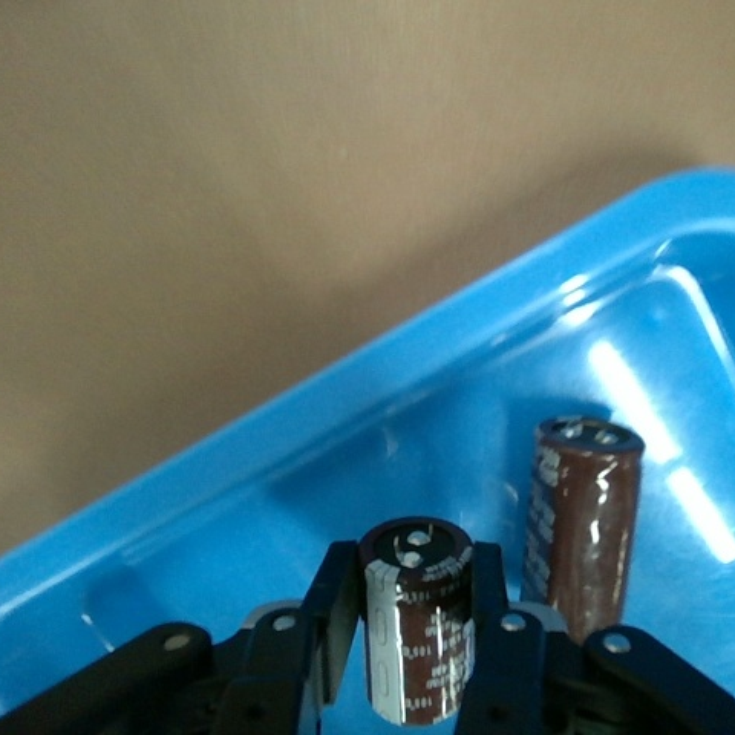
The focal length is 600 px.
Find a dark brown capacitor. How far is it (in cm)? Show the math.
Pixel: (587, 458)
Endpoints: (527, 523), (632, 535)
Size in the image = √((632 - 527)² + (535 - 523)²) = 106 px
Physical size ≈ 2.9 cm
Distance from the camera = focal length · physical size / size in the image = 600 · 2.9 / 106 = 16.4 cm
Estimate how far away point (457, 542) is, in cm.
14.9
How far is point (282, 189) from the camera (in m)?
0.161
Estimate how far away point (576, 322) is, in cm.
16.9
